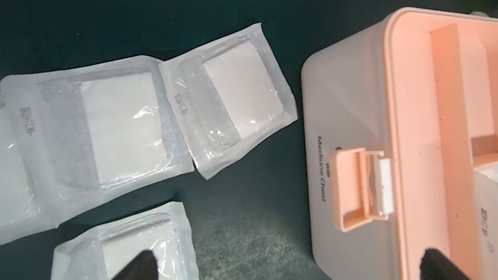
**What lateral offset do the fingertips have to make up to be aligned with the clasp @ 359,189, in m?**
Right 0.046 m

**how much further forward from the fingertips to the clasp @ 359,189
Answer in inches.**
3.4 in

